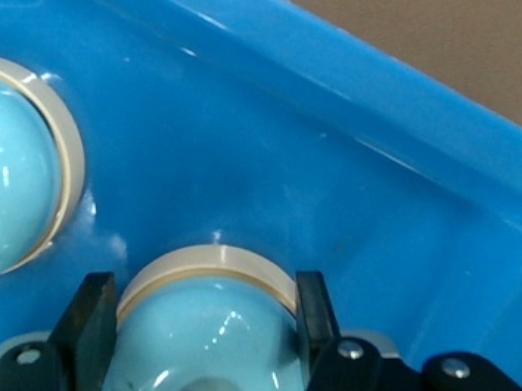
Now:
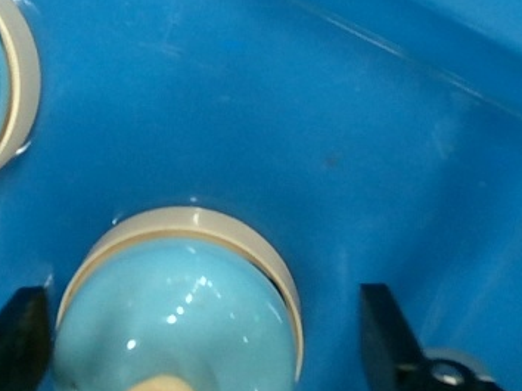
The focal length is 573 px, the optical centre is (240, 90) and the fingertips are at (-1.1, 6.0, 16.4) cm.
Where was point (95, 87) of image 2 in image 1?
[134, 163]
